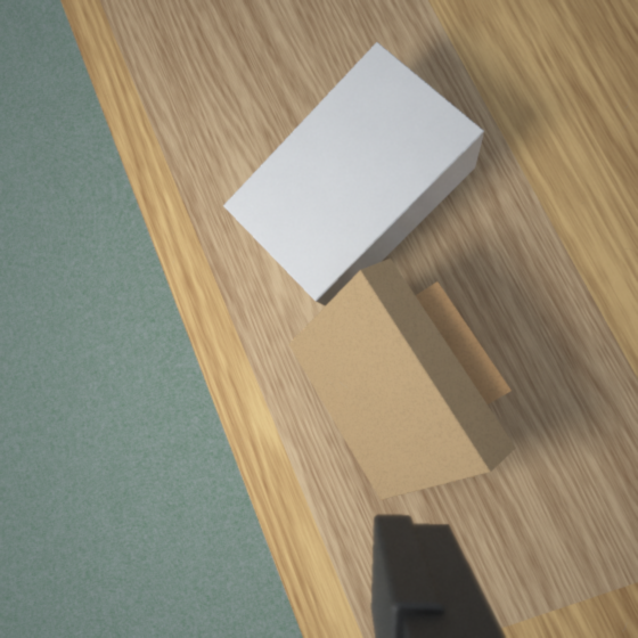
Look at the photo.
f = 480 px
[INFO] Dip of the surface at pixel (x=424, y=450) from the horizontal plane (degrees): 45
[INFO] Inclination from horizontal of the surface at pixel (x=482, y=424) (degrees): 45
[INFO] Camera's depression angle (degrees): 77
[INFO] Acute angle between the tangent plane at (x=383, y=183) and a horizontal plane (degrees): 0
